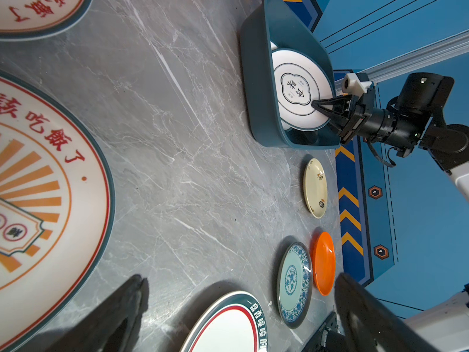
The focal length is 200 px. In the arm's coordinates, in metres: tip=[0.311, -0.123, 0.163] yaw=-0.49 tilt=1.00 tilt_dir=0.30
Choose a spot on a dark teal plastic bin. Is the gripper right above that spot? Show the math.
Dark teal plastic bin: at (275, 25)
Spot straight below the gripper: (122, 247)
Error right in the image ≈ 0.226 m
Error up in the image ≈ 0.372 m
Image right, in the arm's axes = (cos(yaw), sin(yaw)) = (cos(-0.49), sin(-0.49)) = (0.882, -0.471)
Image up, in the arm's axes = (-sin(yaw), cos(yaw)) = (0.471, 0.882)
Move = error right · image right + error up · image up = 0.226 · (0.882, -0.471) + 0.372 · (0.471, 0.882) = (0.375, 0.222) m
Goal = tip + move = (0.311, -0.123) + (0.375, 0.222) = (0.686, 0.099) m
Length of the move = √(0.375² + 0.222²) = 0.436 m
Lined up (within 0.02 m)? 0.436 ≥ 0.02, so no
